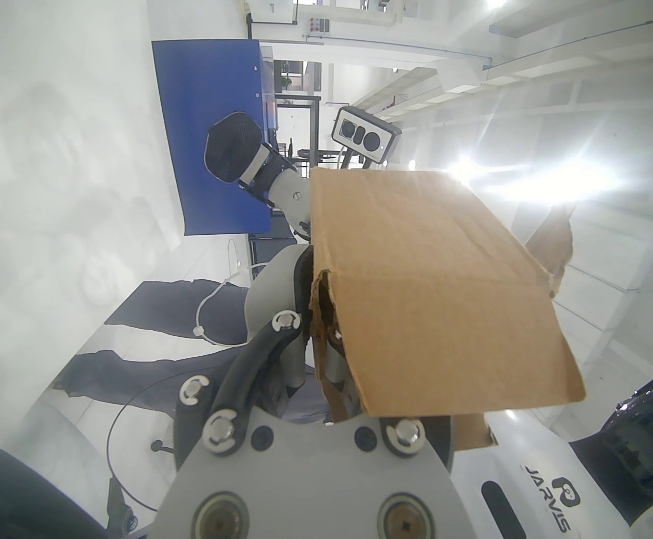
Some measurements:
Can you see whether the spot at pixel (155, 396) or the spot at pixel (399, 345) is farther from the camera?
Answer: spot at pixel (155, 396)
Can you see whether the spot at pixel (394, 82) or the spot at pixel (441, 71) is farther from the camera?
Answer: spot at pixel (394, 82)
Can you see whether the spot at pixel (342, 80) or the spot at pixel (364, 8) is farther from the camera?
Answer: spot at pixel (342, 80)
